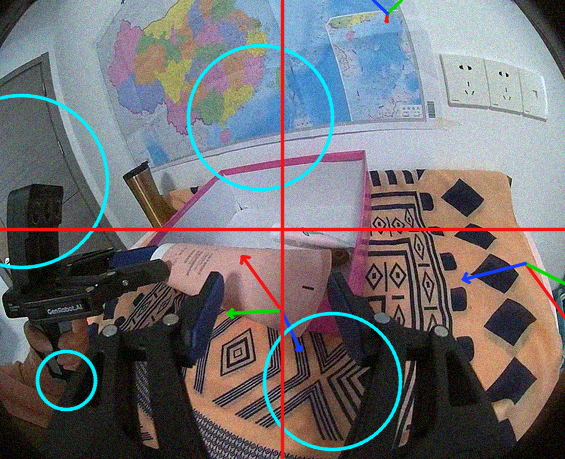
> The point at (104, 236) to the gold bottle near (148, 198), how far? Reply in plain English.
The estimated distance from the gold bottle near (148, 198) to the point at (104, 236) is 104.7 centimetres.
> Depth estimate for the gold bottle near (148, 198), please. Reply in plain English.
From the lens, the gold bottle near (148, 198) is about 53.4 centimetres away.
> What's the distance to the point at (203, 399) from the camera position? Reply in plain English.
Looking through the camera, the point at (203, 399) is about 17.8 centimetres away.
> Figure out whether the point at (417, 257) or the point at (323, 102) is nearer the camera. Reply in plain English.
In this photo, of the point at (323, 102) and the point at (417, 257), the one closer to the camera is the point at (417, 257).
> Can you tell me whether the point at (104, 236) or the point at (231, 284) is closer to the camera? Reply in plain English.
Of the point at (231, 284) and the point at (104, 236), the one nearer the lens is the point at (231, 284).
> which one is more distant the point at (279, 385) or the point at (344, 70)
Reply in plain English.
From the camera's viewpoint, the farther of the point at (279, 385) and the point at (344, 70) is the point at (344, 70).
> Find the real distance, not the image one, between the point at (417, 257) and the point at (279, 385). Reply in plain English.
A string stretched from the point at (417, 257) to the point at (279, 385) would measure 23.8 centimetres.
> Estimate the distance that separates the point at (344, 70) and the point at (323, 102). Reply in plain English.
The direct distance between the point at (344, 70) and the point at (323, 102) works out to 6.9 centimetres.
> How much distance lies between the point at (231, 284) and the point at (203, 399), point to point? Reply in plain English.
The point at (231, 284) and the point at (203, 399) are 17.8 centimetres apart.
